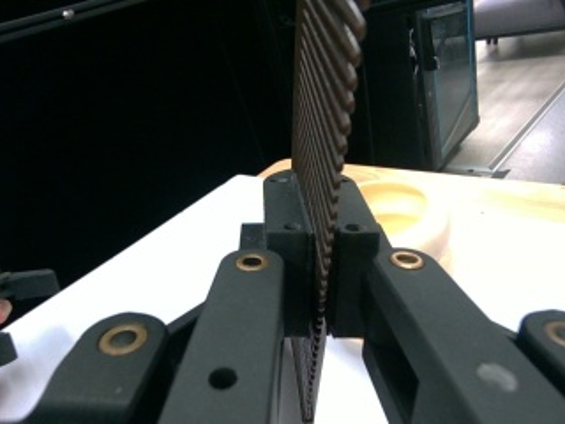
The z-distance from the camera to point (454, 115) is one thousand eight hundred thirty-five millimetres.
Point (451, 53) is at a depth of one thousand six hundred fifty-five millimetres.
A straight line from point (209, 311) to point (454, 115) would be two thousand sixteen millimetres long.
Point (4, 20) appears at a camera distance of eight hundred ninety-two millimetres.
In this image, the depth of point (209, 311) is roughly sixty-two millimetres.
